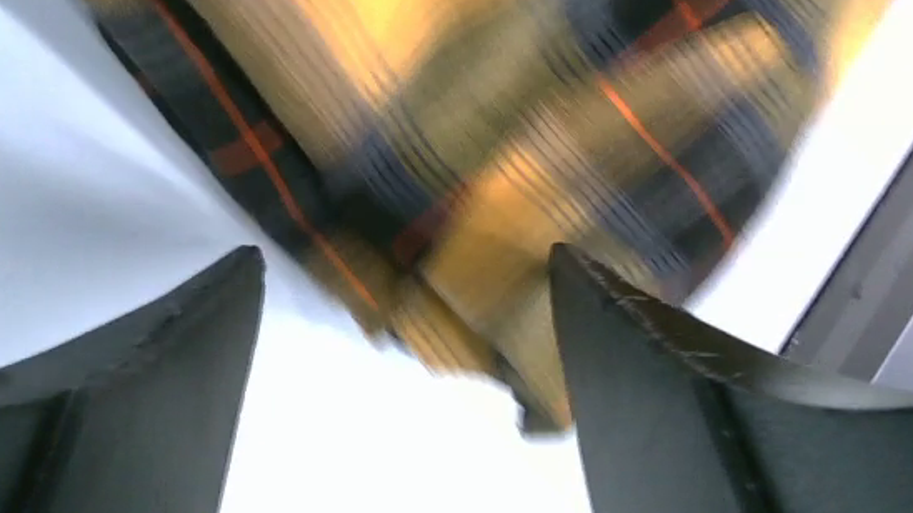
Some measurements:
Question: Moving left or right — which one takes the gripper away from the plaid shirt near 465,24? Return JSON.
Answer: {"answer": "left"}

Question: Would the fingertips end up beyond the plaid shirt near 465,24 if the gripper moved forward exactly 3 cm? Return JSON.
Answer: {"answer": false}

